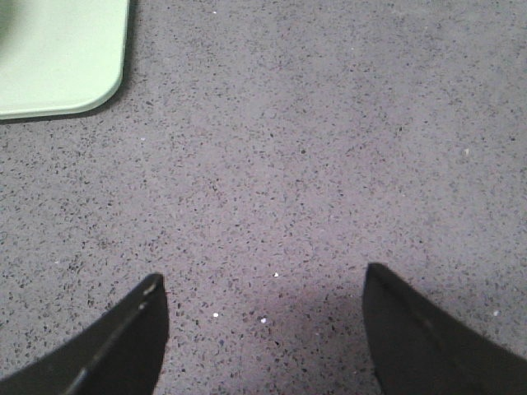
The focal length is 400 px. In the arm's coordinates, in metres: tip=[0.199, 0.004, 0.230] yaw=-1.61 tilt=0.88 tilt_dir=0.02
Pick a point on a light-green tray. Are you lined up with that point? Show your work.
Light-green tray: at (61, 45)
Spot straight below the gripper: (287, 358)
Gap right in the picture ≈ -0.179 m
Gap up in the picture ≈ 0.248 m
Picture right, in the arm's axes = (cos(yaw), sin(yaw)) = (cos(-1.61), sin(-1.61)) = (-0.039, -0.999)
Picture up, in the arm's axes = (-sin(yaw), cos(yaw)) = (0.999, -0.039)
Move = gap right × picture right + gap up × picture up = -0.179 × (-0.039, -0.999) + 0.248 × (0.999, -0.039) = (0.255, 0.169) m
Target = tip + move = (0.199, 0.004) + (0.255, 0.169) = (0.454, 0.173) m
Length of the move = √(0.255² + 0.169²) = 0.306 m
Lined up (within 0.02 m)? 0.306 ≥ 0.02, so no
